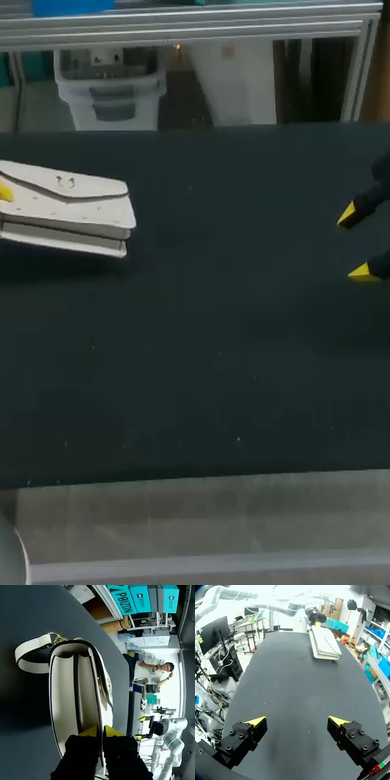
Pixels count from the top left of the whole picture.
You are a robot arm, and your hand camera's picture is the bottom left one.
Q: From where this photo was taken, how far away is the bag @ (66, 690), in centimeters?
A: Looks like 11.3 centimeters.
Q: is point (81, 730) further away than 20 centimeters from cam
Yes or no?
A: no
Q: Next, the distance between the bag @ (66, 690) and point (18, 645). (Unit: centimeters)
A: Around 13.6 centimeters, point to point.
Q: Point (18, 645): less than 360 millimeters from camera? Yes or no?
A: yes
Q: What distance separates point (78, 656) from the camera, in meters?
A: Looks like 0.112 meters.
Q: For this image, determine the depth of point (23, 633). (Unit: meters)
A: The depth is 0.149 meters.
